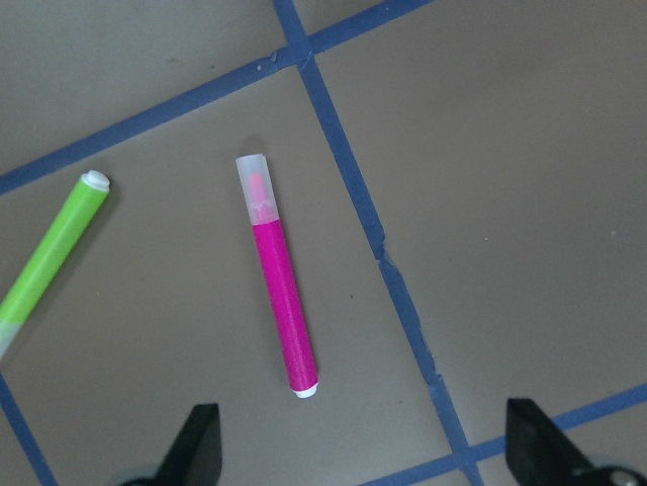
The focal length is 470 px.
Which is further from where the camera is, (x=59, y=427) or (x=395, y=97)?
(x=59, y=427)

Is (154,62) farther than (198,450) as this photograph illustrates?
Yes

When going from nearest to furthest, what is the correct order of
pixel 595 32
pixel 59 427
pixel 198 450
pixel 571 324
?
pixel 198 450 → pixel 595 32 → pixel 571 324 → pixel 59 427

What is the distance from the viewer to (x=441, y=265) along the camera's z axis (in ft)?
0.821

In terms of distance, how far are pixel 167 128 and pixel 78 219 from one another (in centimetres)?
6.7

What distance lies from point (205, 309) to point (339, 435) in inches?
4.11

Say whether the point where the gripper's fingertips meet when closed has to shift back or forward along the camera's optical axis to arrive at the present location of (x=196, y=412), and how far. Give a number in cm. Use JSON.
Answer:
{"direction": "back", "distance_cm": 2.2}

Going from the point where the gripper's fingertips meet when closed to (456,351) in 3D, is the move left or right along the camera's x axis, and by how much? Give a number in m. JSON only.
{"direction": "right", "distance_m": 0.060}

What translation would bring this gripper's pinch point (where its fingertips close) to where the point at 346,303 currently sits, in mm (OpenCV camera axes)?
(0, -25, 96)

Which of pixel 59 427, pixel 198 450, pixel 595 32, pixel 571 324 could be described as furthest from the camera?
pixel 59 427

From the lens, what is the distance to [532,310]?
250mm

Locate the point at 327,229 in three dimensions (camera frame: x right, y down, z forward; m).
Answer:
(0.001, -0.007, 0.251)

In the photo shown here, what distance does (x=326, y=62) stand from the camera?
24.0 cm

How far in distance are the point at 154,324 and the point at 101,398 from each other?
2.22 inches

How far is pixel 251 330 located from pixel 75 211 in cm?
11.2

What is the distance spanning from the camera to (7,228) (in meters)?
0.262

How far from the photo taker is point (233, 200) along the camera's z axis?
0.253 meters

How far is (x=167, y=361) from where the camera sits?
0.878 feet

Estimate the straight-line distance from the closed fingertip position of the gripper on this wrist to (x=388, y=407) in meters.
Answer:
0.111

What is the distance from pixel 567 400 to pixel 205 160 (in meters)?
0.235

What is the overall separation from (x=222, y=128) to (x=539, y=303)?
0.628 feet

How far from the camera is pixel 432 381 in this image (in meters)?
0.259

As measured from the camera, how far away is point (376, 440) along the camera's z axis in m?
0.267

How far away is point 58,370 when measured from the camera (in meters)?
0.272

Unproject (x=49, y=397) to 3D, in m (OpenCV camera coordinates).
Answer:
(-0.162, 0.091, 0.275)

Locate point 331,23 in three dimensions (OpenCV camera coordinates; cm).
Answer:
(0.3, -11.0, 23.7)
